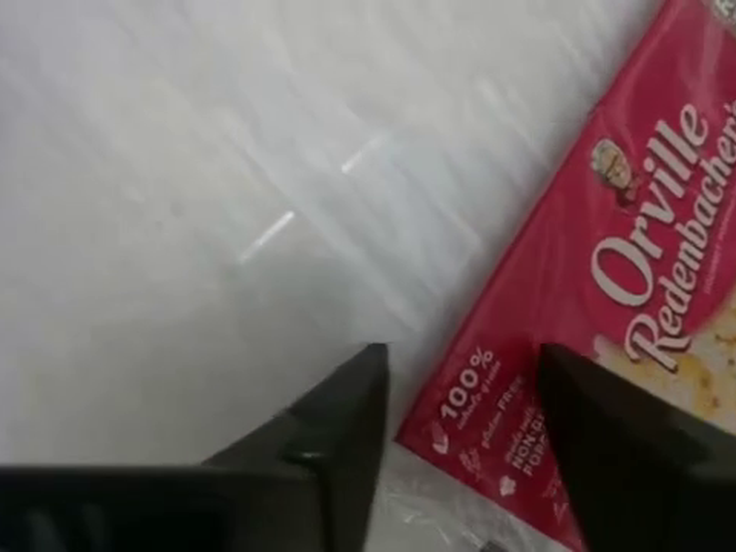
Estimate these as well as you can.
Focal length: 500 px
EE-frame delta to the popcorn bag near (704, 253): Right by 54 mm, then up by 23 mm, then forward by 7 mm.
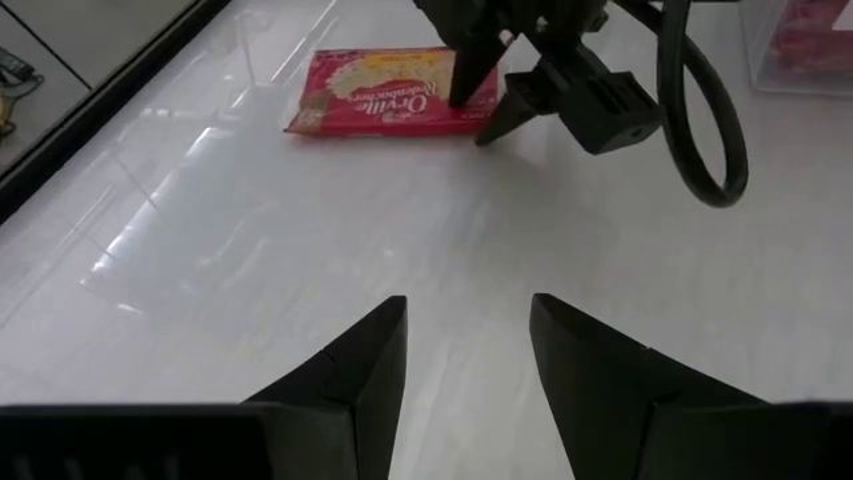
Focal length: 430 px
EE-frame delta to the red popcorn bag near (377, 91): Left by 52 mm, then up by 53 mm, then forward by 259 mm.
